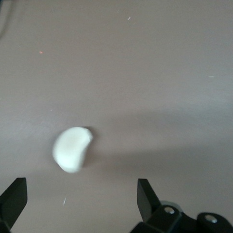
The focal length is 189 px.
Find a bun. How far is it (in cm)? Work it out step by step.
Pixel: (71, 149)
Opposite edges: (62, 168), (81, 126)
Size in pixels = √((81 - 62)² + (168 - 126)²) = 46 px
Real size ≈ 7.3 cm
Depth = focal length × real size / size in pixels = 189 × 7.3 / 46 = 30.0 cm
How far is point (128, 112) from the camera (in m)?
0.298
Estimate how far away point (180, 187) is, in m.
0.290
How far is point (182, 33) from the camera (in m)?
0.298
